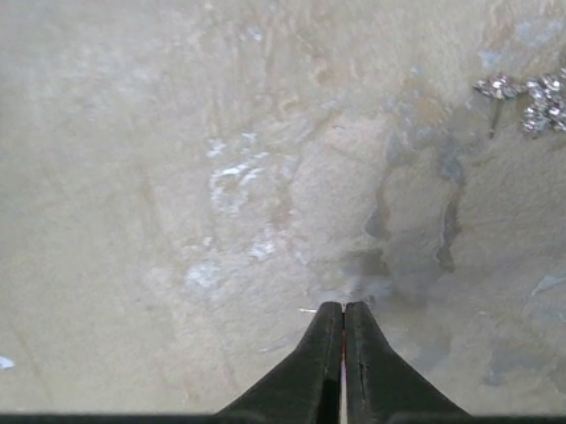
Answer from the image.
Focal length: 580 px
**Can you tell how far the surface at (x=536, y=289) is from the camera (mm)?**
Depth: 152 millimeters.

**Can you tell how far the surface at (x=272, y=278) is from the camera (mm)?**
Depth: 167 millimeters.

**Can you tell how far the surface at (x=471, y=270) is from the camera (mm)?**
Depth: 154 millimeters.

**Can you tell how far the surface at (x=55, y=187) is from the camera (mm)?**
Depth: 169 millimeters.

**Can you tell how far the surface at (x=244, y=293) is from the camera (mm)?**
Depth: 171 millimeters.

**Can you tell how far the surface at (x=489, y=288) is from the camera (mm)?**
Depth: 155 millimeters.

